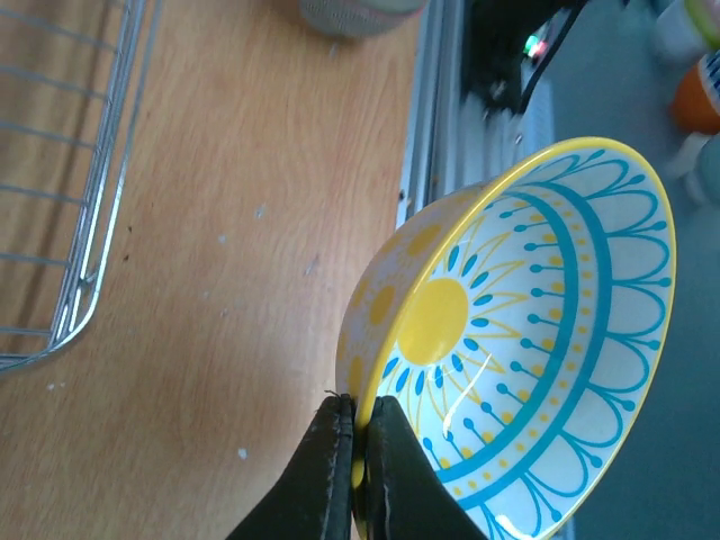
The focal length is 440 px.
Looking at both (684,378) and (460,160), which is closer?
(460,160)

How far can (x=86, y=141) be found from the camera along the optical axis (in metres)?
0.231

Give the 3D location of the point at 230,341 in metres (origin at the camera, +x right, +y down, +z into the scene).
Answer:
(-0.068, 0.040, 0.237)

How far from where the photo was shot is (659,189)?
12.4 centimetres

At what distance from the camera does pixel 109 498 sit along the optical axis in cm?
19.1

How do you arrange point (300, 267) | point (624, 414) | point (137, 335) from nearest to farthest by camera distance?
point (624, 414) < point (137, 335) < point (300, 267)

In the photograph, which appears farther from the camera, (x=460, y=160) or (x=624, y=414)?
(x=460, y=160)

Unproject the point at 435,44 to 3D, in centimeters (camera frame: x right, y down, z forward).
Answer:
(7.5, -20.8, 41.1)

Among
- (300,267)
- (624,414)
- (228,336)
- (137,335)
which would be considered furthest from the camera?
(300,267)

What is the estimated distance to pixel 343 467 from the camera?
6.8 centimetres

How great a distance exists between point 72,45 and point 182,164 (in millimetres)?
87

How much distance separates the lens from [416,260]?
0.291ft

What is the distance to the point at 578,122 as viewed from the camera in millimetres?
489

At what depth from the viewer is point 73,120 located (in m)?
0.231

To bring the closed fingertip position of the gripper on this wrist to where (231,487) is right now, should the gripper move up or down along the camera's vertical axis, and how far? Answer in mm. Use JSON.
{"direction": "down", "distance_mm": 75}

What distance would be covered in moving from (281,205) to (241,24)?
13.7cm

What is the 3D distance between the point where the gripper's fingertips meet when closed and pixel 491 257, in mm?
82

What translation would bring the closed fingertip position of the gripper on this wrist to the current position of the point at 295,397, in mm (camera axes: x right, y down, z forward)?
(-35, 39, 150)

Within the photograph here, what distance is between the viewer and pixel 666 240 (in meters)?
0.135

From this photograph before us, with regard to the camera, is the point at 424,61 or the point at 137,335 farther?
the point at 424,61

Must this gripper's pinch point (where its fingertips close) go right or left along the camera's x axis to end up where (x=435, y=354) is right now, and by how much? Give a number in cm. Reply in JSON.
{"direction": "right", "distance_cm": 2.7}

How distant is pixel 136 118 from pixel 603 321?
253 mm

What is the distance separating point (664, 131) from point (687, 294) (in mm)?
243

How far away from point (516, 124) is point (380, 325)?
0.403 m

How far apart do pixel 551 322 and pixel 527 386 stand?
0.026 meters

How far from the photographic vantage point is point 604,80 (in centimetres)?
54.6

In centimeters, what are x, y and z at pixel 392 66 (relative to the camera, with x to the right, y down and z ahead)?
(3.0, -16.8, 37.0)
